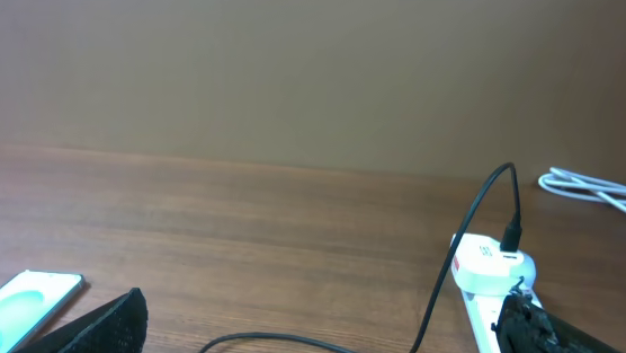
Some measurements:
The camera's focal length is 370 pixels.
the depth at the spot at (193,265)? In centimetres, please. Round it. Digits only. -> 40
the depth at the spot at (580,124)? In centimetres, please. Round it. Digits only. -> 56
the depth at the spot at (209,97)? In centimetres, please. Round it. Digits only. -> 62
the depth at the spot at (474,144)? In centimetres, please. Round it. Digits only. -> 60
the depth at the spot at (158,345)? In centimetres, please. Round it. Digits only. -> 30
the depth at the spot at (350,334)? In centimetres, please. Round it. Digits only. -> 32
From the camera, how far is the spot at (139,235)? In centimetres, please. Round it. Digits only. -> 45
